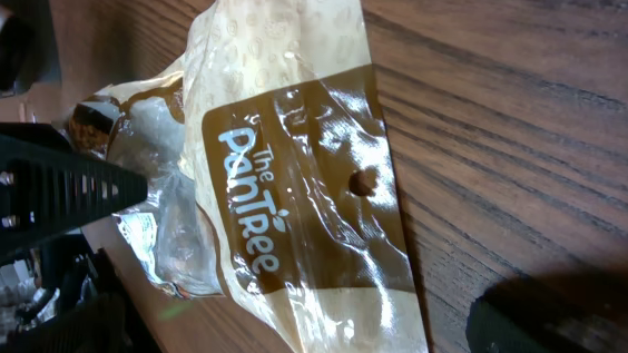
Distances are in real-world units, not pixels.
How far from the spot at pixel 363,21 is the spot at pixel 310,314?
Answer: Approximately 96 millimeters
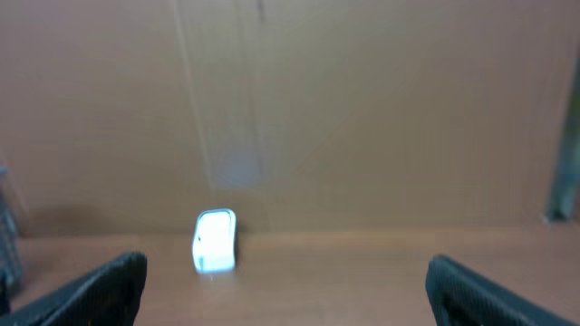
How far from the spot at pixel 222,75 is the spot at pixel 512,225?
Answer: Approximately 768 millimeters
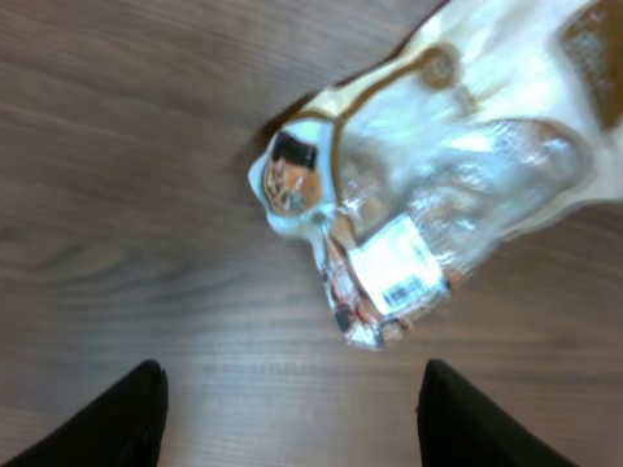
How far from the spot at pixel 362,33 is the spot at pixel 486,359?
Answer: Approximately 214 millimeters
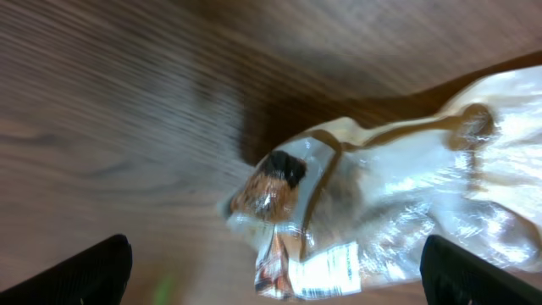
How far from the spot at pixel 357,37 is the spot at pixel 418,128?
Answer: Approximately 47 millimeters
